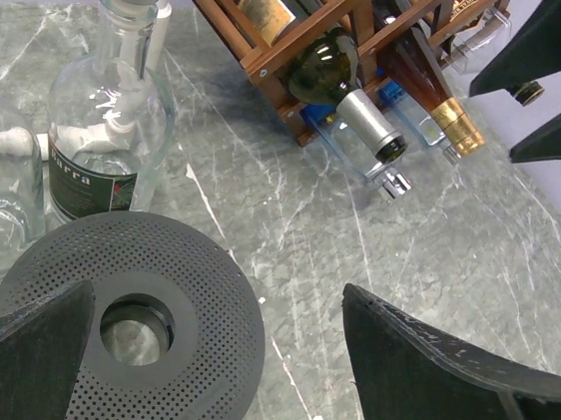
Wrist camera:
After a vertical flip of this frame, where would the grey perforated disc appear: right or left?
left
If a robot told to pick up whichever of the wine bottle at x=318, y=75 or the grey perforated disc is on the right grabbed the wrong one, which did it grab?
the grey perforated disc
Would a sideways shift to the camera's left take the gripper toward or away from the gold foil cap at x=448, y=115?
away from
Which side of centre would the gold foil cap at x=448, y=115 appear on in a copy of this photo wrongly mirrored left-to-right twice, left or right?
right
